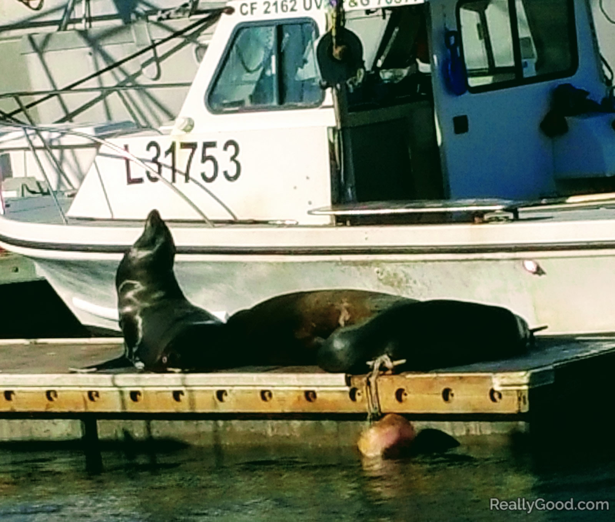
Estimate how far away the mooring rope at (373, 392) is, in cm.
1759.4
